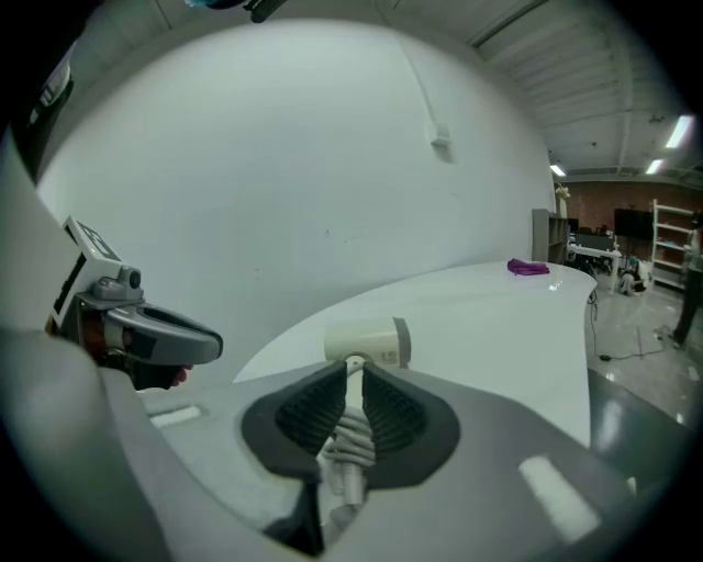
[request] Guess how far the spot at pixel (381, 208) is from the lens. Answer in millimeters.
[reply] About 550 mm
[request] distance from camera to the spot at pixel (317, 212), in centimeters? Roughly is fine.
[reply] About 50 cm
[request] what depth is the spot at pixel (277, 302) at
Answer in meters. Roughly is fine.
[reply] About 0.52 m
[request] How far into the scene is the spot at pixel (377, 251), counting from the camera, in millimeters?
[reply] About 579 mm
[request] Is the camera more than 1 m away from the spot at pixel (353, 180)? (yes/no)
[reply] No
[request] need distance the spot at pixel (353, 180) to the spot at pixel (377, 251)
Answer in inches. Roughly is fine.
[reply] About 10 in
